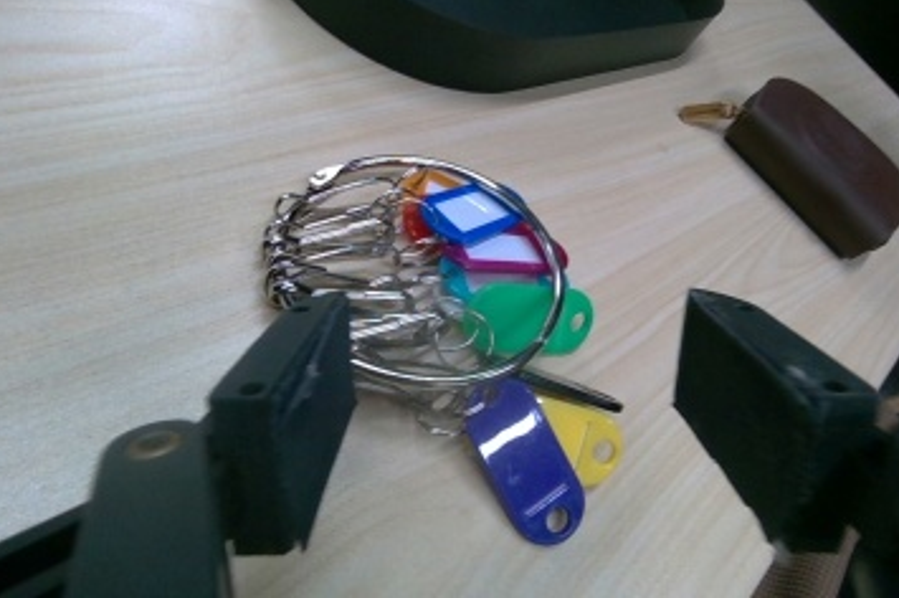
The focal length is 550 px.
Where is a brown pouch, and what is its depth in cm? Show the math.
Pixel: (796, 140)
Opposite edges: (746, 102), (892, 231)
Span in pixels = sqrt((892 - 746)**2 + (231 - 102)**2) = 195 px
Physical span ~ 10.1 cm
Distance from the camera = focal length * physical span / span in pixels = 550 * 10.1 / 195 = 28.5 cm
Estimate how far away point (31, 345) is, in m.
0.120
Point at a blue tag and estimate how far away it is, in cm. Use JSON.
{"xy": [464, 214], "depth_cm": 17.7}
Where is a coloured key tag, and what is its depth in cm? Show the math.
Pixel: (533, 477)
Opposite edges: (484, 385), (563, 538)
Span in pixels = sqrt((563 - 484)**2 + (538 - 385)**2) = 172 px
Physical span ~ 4.6 cm
Distance from the camera = focal length * physical span / span in pixels = 550 * 4.6 / 172 = 14.7 cm
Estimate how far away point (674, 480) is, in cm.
17.8
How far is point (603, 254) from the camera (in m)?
0.217
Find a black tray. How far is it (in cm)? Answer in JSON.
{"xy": [472, 39], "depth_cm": 20.5}
